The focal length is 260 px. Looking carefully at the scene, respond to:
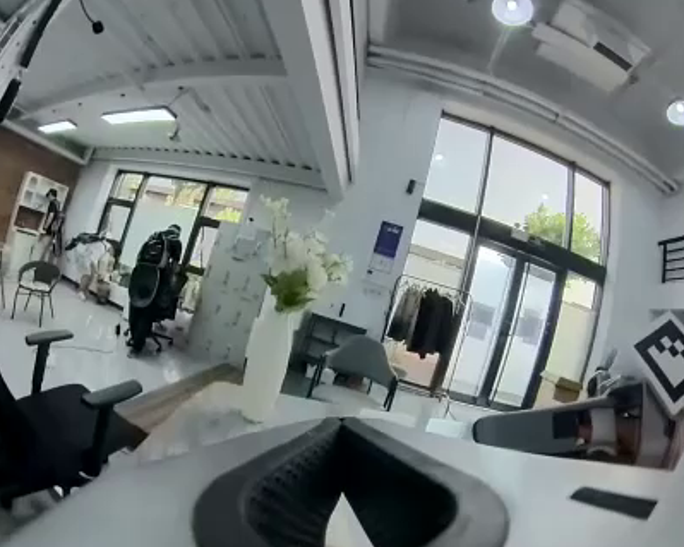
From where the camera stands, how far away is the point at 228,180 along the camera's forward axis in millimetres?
3855

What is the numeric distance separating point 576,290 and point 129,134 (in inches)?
303.42

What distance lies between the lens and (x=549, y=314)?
3.392 meters

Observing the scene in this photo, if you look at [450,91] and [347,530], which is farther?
[450,91]

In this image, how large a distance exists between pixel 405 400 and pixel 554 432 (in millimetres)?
3351

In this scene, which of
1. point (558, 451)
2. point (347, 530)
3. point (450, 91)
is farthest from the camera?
point (450, 91)

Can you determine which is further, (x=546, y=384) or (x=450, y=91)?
(x=450, y=91)

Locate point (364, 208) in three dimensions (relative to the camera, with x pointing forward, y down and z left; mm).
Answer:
(3477, -884, -300)

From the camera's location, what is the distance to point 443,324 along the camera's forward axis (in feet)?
9.629

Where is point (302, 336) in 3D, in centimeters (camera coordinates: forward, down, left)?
(298.7, 74.9, 46.7)

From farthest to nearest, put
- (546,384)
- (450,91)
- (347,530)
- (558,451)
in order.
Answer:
(450,91)
(546,384)
(347,530)
(558,451)

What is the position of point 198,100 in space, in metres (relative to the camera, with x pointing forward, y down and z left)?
(2.341, -1.893, 1.527)

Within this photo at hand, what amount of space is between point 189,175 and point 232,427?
469.8 centimetres

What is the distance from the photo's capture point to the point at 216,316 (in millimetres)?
2960

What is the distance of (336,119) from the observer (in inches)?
85.51

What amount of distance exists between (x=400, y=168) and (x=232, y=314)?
296.0cm

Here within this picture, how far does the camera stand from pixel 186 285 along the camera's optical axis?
3769 mm

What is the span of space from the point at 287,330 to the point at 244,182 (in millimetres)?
3942

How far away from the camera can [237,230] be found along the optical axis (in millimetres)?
3082

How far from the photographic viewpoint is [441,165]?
12.171 feet

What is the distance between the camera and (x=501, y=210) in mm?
3619

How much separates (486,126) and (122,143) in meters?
6.331

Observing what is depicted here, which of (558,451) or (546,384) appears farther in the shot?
(546,384)
